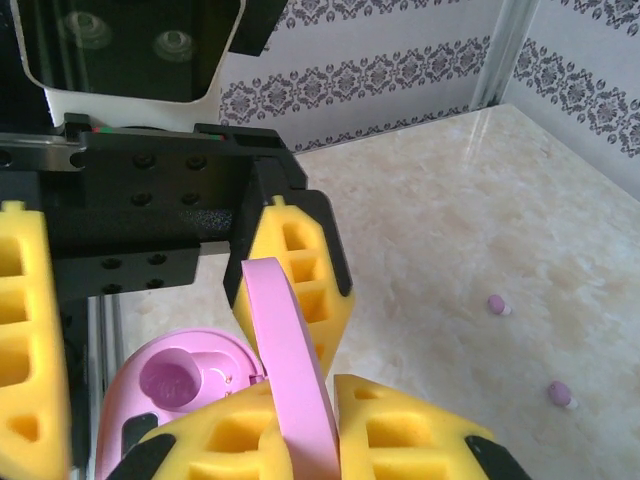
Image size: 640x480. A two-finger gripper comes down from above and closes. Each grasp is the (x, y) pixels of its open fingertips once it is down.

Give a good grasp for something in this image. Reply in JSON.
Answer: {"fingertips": [[540, 376], [577, 414]]}

